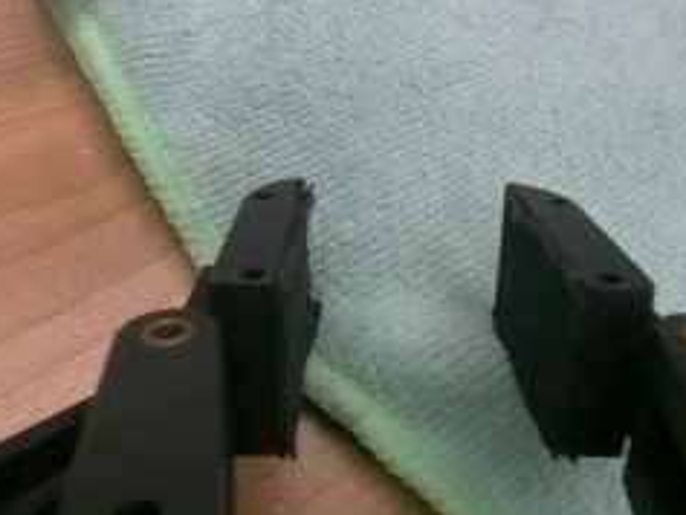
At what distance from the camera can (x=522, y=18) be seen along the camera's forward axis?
0.142 metres

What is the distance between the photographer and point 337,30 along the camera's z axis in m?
0.128

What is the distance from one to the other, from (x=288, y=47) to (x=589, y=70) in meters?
0.067

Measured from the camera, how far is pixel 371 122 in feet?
0.382

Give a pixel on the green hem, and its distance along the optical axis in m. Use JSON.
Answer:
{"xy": [186, 209], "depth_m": 0.105}

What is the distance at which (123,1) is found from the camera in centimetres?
12.2

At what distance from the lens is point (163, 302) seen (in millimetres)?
108

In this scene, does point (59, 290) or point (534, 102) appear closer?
point (59, 290)

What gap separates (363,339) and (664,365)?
0.142ft

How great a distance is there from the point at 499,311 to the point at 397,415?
23 millimetres

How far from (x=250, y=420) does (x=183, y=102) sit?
0.061 m

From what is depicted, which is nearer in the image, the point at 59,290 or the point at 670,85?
the point at 59,290

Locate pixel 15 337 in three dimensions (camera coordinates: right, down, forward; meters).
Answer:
(-0.052, 0.013, 0.101)

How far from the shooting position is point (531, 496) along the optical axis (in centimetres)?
8.8

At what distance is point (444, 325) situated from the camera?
0.099 metres

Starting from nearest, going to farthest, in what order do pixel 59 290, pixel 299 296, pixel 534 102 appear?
pixel 299 296 → pixel 59 290 → pixel 534 102

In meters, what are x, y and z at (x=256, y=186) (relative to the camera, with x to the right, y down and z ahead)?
(-0.014, -0.012, 0.106)

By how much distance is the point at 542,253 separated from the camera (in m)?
0.082
